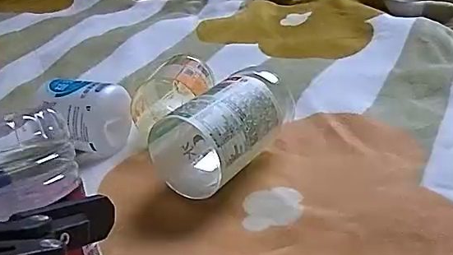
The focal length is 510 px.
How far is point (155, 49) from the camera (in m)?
0.606
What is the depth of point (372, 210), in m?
0.317
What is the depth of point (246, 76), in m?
0.382
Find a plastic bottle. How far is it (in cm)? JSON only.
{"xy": [209, 138], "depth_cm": 32.3}
